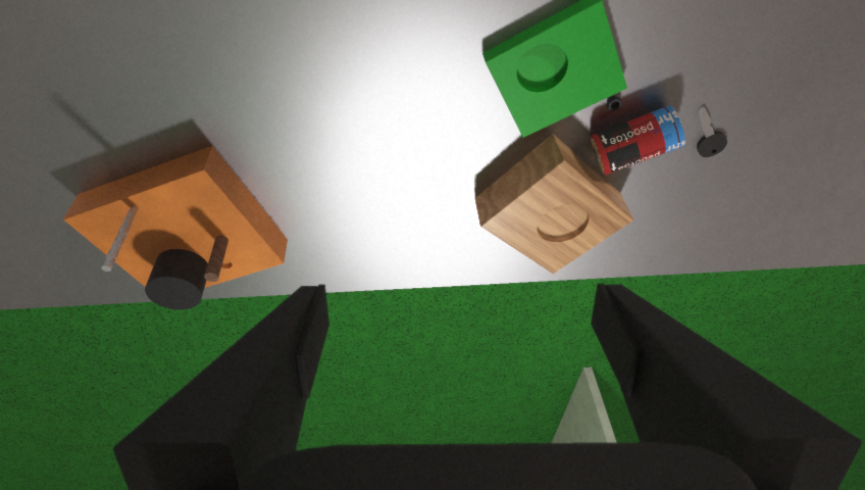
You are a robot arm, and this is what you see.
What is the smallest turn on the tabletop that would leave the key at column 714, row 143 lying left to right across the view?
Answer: approximately 59 degrees
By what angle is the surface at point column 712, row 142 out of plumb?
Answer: approximately 90 degrees
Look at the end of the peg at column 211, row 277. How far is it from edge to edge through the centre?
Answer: approximately 1.0 cm
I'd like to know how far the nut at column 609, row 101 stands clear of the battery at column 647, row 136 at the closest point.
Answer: approximately 1.2 cm
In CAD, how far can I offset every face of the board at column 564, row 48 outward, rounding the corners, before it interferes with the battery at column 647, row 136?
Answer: approximately 2.8 cm
